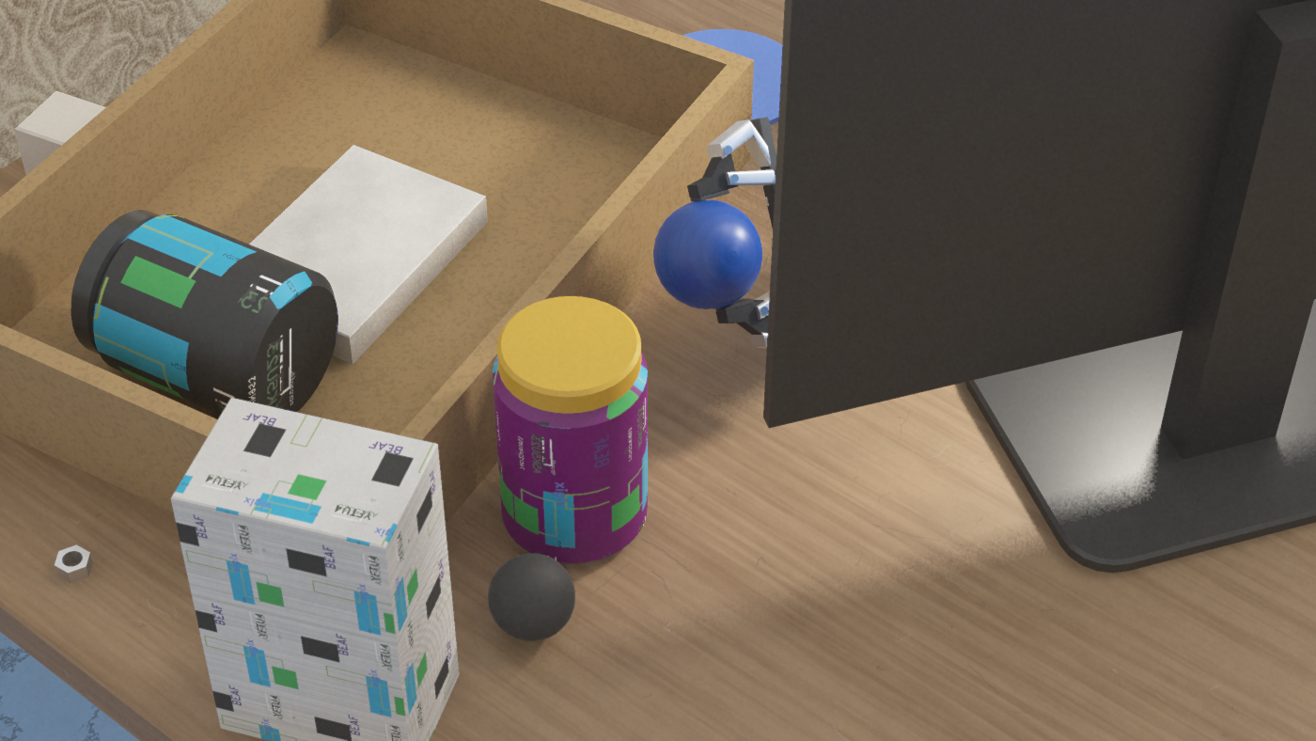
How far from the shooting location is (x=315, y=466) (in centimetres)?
99.1

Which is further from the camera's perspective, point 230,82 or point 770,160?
point 230,82

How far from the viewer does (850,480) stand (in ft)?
3.968

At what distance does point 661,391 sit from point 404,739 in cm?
28.1

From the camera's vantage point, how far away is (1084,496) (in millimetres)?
1189

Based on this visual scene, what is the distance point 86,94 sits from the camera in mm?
1887

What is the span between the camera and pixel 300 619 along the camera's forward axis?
1.013 m

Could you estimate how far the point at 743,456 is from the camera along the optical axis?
1.222 meters

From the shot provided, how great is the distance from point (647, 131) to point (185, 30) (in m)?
0.679

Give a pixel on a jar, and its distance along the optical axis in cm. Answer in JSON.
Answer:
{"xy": [571, 429], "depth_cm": 109.2}

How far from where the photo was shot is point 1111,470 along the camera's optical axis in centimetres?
120.2

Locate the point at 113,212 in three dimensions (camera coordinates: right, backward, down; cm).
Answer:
(-31.5, -133.1, -9.2)

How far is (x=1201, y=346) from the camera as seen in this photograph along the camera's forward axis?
1157 millimetres

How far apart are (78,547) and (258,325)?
0.144m

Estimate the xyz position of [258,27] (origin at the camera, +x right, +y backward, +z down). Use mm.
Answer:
(-243, -1397, -208)

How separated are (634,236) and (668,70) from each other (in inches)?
5.45

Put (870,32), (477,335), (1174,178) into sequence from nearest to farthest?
1. (870,32)
2. (1174,178)
3. (477,335)
